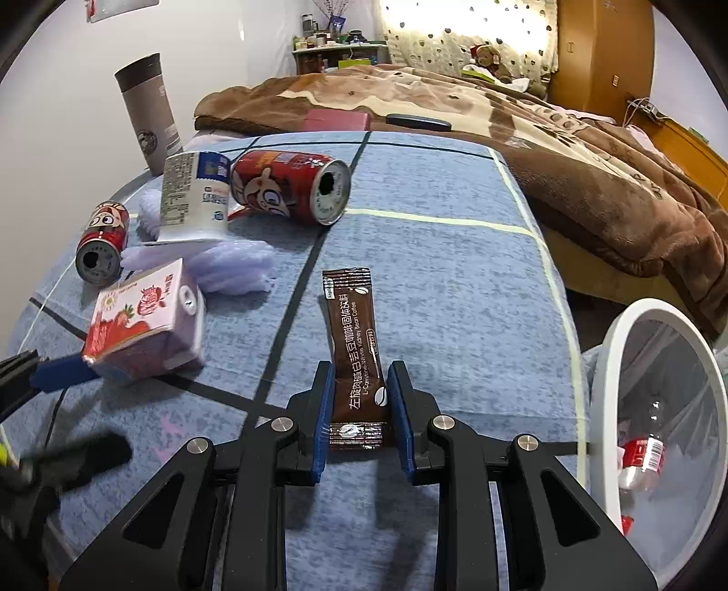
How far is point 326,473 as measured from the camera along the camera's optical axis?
0.318 feet

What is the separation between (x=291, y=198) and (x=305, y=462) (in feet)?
0.499

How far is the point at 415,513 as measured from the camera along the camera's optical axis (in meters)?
0.084

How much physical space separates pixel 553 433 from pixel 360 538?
0.096m

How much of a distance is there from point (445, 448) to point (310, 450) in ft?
0.128

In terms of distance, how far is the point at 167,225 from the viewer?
139mm

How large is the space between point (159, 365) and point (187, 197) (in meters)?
0.097

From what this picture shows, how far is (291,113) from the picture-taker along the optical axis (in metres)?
0.547

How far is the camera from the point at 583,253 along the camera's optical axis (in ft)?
1.363

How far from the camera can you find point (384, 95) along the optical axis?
656mm

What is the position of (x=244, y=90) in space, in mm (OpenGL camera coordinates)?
(-346, 647, -625)

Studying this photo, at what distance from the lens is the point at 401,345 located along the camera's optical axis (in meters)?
0.132

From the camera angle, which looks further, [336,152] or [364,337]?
[336,152]

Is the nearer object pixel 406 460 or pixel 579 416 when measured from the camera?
pixel 406 460

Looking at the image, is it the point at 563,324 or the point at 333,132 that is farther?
the point at 333,132

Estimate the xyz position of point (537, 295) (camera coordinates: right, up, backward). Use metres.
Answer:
(0.108, 0.004, -0.144)

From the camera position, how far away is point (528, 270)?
15.7 cm
